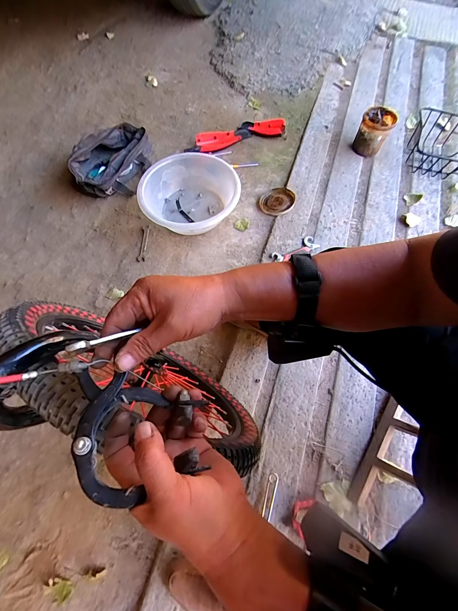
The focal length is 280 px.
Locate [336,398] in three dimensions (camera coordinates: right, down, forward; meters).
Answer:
(0.289, 0.251, 0.760)

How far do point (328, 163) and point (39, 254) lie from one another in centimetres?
109.7

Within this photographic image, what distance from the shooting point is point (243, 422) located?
1.829ft

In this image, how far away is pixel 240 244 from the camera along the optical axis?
0.968 metres

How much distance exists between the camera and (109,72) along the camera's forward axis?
1.418 meters

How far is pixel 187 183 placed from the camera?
1.076 meters

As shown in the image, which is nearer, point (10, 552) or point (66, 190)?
point (10, 552)

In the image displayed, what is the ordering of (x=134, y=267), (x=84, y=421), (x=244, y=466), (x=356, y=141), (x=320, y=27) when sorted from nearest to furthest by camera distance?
(x=84, y=421) < (x=244, y=466) < (x=134, y=267) < (x=356, y=141) < (x=320, y=27)

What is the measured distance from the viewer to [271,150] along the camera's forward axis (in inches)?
45.58

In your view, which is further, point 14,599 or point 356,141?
point 356,141

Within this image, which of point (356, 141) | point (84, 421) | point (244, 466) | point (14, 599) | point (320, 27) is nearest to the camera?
point (84, 421)

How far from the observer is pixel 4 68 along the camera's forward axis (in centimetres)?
137.4

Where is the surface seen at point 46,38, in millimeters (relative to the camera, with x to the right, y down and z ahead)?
(-941, -1377, 1455)

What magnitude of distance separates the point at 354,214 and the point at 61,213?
1051 millimetres

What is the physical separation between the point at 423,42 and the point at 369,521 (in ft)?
5.746

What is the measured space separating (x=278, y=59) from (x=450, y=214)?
1.045 m

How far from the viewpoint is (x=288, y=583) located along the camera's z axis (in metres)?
0.209

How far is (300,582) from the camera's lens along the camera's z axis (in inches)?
8.36

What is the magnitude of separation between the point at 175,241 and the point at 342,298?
0.782 m

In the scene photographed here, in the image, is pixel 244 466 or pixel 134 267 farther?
pixel 134 267

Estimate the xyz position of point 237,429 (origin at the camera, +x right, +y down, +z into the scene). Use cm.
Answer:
(1.5, 22.5, 51.2)

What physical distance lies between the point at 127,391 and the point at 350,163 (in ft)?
3.795

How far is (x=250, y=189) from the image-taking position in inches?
42.66
